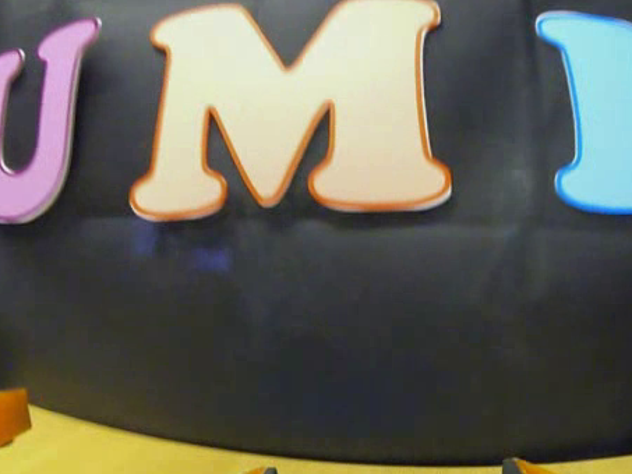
Input: How far into the scene is the surface at (x=115, y=431), counting from the camera, in centimeters?
Output: It's roughly 52.6 centimetres from the lens.
Input: Please report the distance between the lens and the worktop located at (x=615, y=473). Measure in centimeters.
Output: About 35.4 centimetres from the camera.
Input: Give me the range from the camera to the surface at (x=183, y=241). Measure in centimeters.
Output: Close to 48.6 centimetres.
Input: How far does the camera sit from the surface at (x=434, y=108), in centimeters?
Output: It's roughly 46.2 centimetres from the lens.
Input: how far is it the surface at (x=484, y=339) to the worktop located at (x=615, y=473)
Measure in centimeters.
Output: About 25.4 centimetres.
